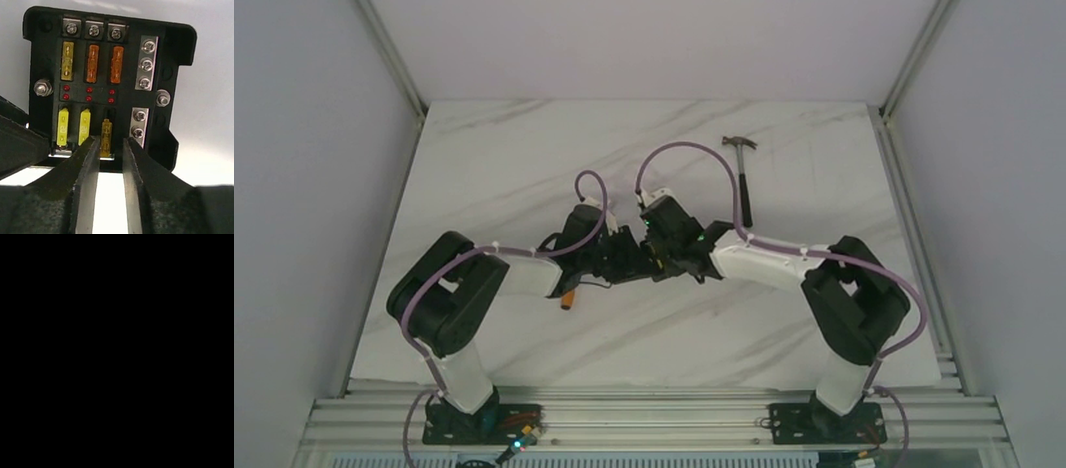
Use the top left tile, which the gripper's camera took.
Give me the depth of the point at (79, 154).
[A] 11 cm [B] 16 cm
=> A
How far is the point at (89, 208) located from the point at (124, 65)?
[A] 4 cm [B] 7 cm [C] 2 cm [D] 14 cm
=> B
hey which is further back, the point at (89, 208) or the fuse box at pixel (100, 75)
[A] the point at (89, 208) [B] the fuse box at pixel (100, 75)
=> B
Estimate how far from the lens the point at (0, 142) is.
[A] 24 cm [B] 11 cm
=> B
Farther one, the point at (228, 225) or the point at (128, 2)?
[A] the point at (228, 225) [B] the point at (128, 2)
=> B
